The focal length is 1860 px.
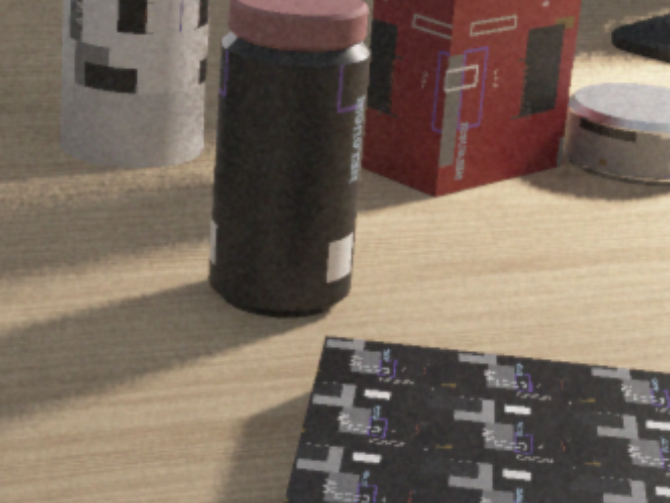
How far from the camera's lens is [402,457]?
24.90 inches

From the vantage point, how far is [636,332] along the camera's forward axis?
2.651ft

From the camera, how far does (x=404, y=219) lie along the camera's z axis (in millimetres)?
921

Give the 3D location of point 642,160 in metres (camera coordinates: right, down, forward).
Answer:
(0.163, -0.048, 0.990)

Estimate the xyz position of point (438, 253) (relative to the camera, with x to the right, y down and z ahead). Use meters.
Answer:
(0.049, 0.001, 0.880)

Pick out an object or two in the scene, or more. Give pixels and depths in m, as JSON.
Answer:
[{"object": "book", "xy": [596, 485], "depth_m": 0.624}, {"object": "box", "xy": [475, 21], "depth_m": 0.931}]

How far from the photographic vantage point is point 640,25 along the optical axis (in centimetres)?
130.0

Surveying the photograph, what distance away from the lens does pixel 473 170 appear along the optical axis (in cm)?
96.7

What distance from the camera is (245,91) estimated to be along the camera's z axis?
758 mm

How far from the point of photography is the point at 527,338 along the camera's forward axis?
0.793 meters

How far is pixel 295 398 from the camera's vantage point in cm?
72.0
